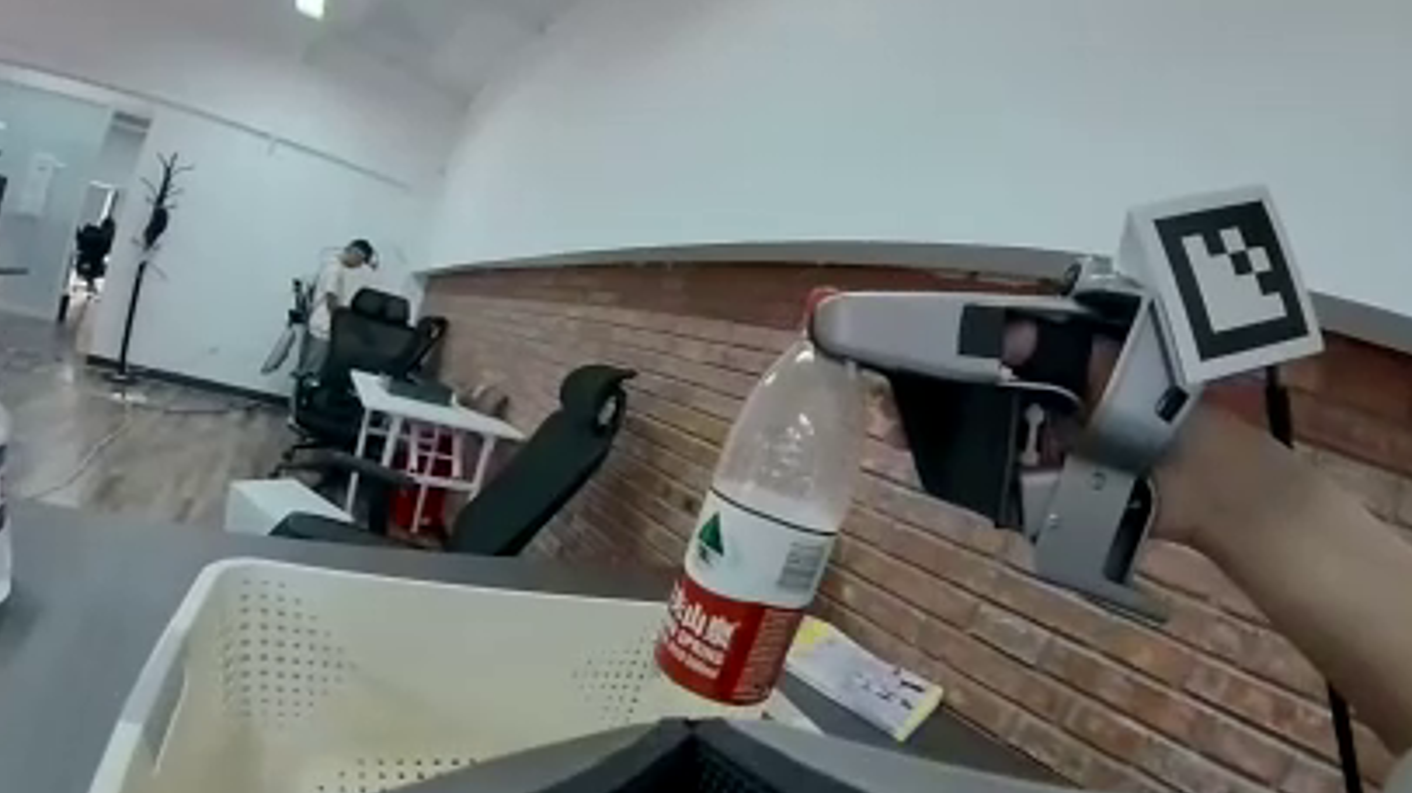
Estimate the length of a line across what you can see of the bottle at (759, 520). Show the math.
Real size ≈ 6.1 cm
Opposite edges: (704, 502), (833, 545)
Size in the image = √((833 − 704)² + (545 − 502)²) = 136 px
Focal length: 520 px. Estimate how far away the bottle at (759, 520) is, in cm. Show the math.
Distance from the camera = focal length × real size / size in the image = 520 × 6.1 / 136 = 23.3 cm
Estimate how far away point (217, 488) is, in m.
2.096
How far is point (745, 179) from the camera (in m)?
1.089
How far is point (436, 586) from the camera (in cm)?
34.5
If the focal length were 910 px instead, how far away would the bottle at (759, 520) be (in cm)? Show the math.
Distance from the camera = focal length × real size / size in the image = 910 × 6.1 / 136 = 40.8 cm
